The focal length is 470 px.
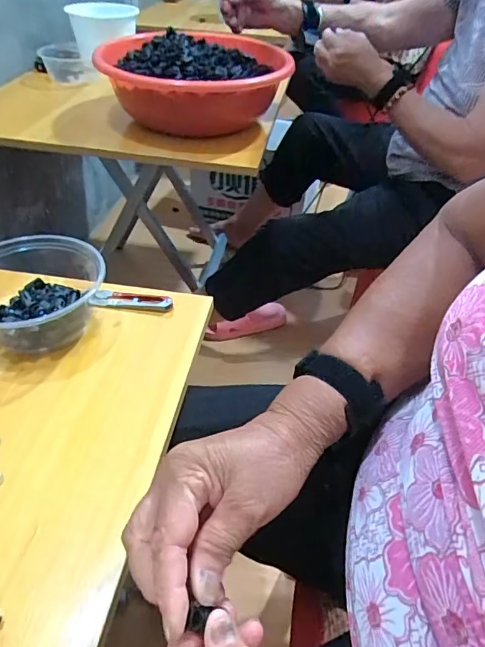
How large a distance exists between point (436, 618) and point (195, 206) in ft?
4.76

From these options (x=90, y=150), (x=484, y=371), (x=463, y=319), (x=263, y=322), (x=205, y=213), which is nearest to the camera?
(x=484, y=371)

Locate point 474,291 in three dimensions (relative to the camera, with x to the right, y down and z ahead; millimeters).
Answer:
(118, -16, 240)

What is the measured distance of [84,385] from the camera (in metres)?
0.42

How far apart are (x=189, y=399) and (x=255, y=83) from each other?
0.56 m

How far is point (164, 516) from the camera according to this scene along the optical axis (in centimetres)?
25.1

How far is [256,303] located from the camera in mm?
995

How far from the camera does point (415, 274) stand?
0.34 m

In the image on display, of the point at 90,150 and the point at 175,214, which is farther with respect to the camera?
the point at 175,214

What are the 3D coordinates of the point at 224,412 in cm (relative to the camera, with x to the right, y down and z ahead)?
(-1.6, 8.0, 41.9)

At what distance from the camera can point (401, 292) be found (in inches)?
13.19

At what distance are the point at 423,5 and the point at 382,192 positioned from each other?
342mm

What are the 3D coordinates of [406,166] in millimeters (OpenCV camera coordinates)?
(323, -308, 934)

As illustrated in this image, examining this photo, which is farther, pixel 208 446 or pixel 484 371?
pixel 208 446

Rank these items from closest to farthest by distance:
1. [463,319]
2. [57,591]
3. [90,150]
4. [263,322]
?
1. [463,319]
2. [57,591]
3. [90,150]
4. [263,322]

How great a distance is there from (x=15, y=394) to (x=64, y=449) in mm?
76

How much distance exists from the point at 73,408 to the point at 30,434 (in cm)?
3.9

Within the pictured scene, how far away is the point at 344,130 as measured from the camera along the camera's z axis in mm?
1095

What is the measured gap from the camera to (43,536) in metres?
0.31

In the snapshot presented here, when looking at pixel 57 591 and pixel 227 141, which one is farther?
pixel 227 141

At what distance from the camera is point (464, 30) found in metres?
0.86

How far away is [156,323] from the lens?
19.06 inches

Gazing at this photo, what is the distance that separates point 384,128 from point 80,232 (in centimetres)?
83.3
